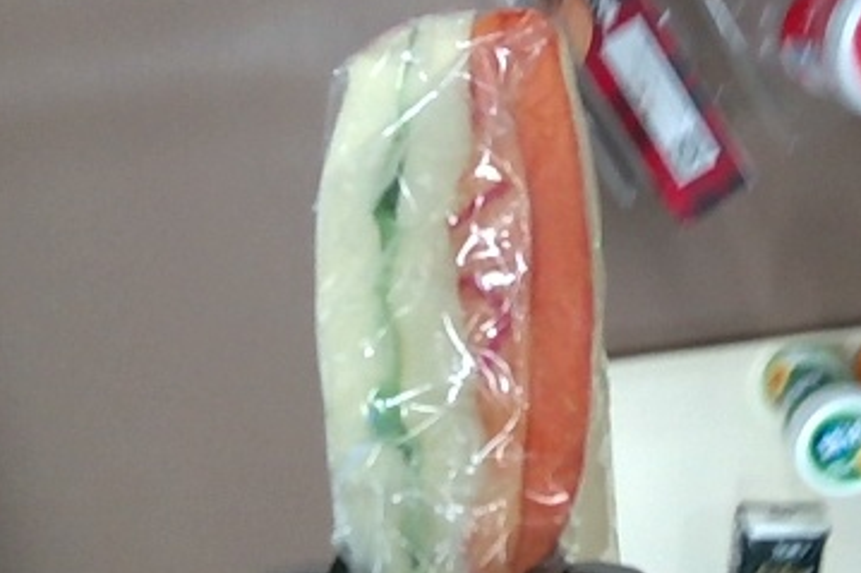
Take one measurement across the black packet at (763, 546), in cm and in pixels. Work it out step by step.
Physical size ~ 5.5 cm
Opposite edges: (732, 540), (821, 558)
Size in pixels = sqrt((821 - 732)**2 + (558 - 540)**2) = 91 px
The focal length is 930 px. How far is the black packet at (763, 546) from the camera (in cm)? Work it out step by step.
Distance = focal length * physical size / size in pixels = 930 * 5.5 / 91 = 56.2 cm
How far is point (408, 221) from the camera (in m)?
0.17
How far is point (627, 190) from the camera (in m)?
0.53
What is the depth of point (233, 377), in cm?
56.2
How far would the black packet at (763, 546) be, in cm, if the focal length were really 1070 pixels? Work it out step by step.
Distance = focal length * physical size / size in pixels = 1070 * 5.5 / 91 = 64.7 cm
